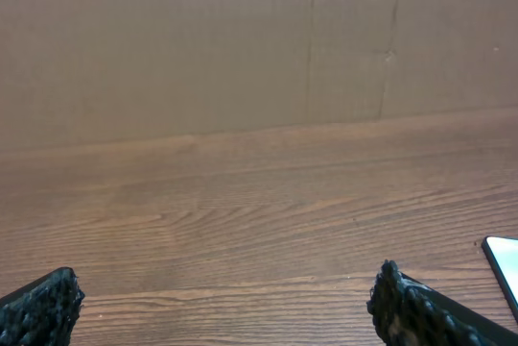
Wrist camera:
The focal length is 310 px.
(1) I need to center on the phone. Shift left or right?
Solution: right
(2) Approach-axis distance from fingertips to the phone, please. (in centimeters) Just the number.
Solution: 16
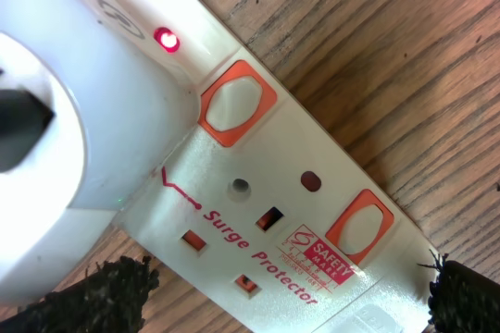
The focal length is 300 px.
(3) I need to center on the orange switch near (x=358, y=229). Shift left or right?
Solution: right
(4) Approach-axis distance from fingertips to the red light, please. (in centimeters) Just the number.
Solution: 1
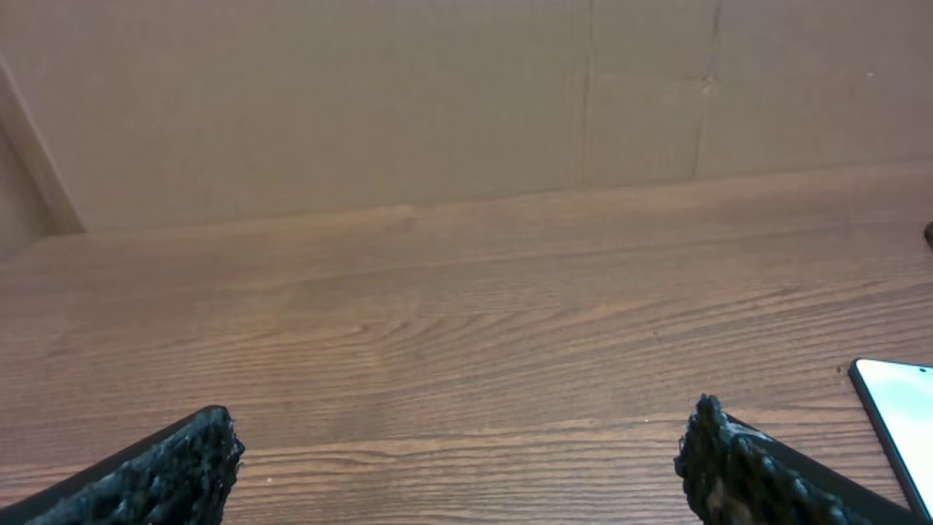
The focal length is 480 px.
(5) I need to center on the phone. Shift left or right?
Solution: right
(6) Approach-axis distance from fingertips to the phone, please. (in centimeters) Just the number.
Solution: 16
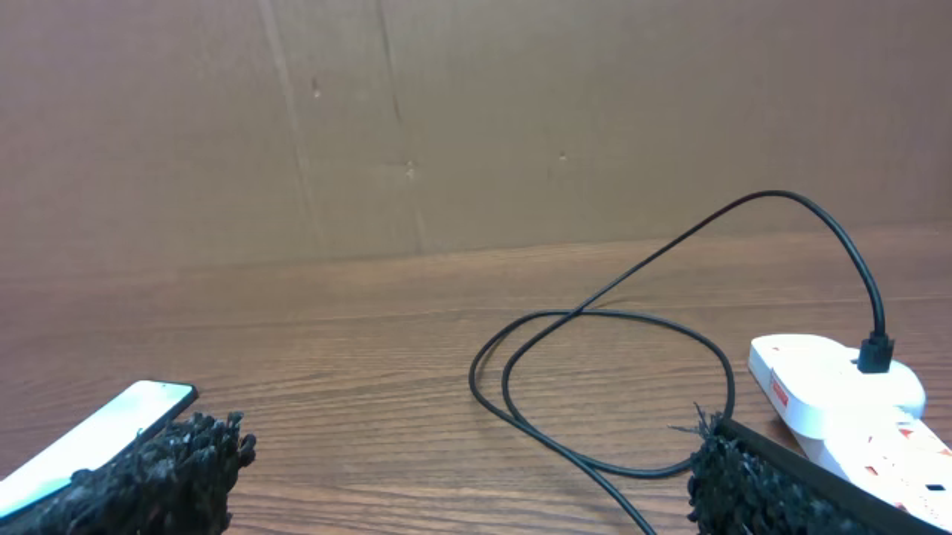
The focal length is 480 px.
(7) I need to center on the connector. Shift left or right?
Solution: right
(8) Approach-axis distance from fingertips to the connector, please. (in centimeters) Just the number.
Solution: 17
